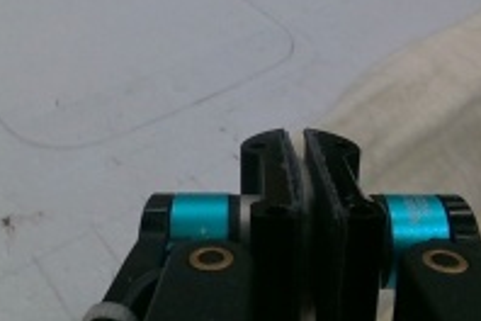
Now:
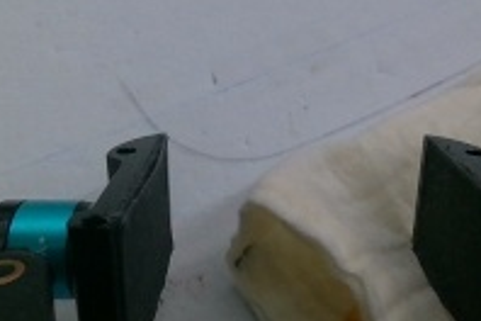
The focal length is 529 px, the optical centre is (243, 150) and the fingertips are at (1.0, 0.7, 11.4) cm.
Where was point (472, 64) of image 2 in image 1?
[241, 80]
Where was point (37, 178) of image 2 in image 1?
out of view
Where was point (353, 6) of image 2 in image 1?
[159, 52]
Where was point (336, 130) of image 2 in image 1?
[141, 126]
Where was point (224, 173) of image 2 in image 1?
[61, 156]
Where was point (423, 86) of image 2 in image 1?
[204, 96]
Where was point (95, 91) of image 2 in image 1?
out of view
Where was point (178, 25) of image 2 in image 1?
[32, 72]
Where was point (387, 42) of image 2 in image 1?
[182, 72]
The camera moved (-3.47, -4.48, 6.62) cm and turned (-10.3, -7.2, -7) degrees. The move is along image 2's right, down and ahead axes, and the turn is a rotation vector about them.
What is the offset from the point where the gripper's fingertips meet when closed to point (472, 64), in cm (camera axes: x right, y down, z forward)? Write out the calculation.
In image 1: (241, 80)
Lens distortion: small
With the camera's turn undone = (241, 80) rotated by (10.3, 7.2, 7) degrees = (324, -17)
Parallax in x = 324 - 472 = -148 px
Pixels from centre = 324 - 243 = 81 px
Depth = (focal length * move right - pixels from centre * move ahead) / parallax = (529 * (-3.47) - 81 * 6.62) / (-148) = (-1835.63 - 536.22) / (-148) = -2371.85 / (-148) = 16.0 cm
Right of the camera = (x - centre x) * depth / focal length = (472 - 243) * 16.0 / 529 = 6.9 cm
Down from the camera = (y - centre y) * depth / focal length = (64 - 150) * 16.0 / 529 = -2.6 cm
Offset = (right, down, depth) - fingertips = (6.9, -2.6, 16.0) - (1.0, 0.7, 11.4) = (5.9, -3.3, 4.6) cm
Between the fingers? no
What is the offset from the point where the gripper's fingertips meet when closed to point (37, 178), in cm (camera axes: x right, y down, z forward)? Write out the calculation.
In image 1: out of view, so can't triangulate
Depth by eye ~ 12.0 cm
Right of the camera = (x - centre x) * depth / focal length = (37 - 243) * 12.0 / 529 = -4.7 cm
Down from the camera = (y - centre y) * depth / focal length = (178 - 150) * 12.0 / 529 = 0.6 cm
Offset = (right, down, depth) - fingertips = (-4.7, 0.6, 12.0) - (1.0, 0.7, 11.4) = (-5.7, -0.1, 0.6) cm
Between the fingers? no
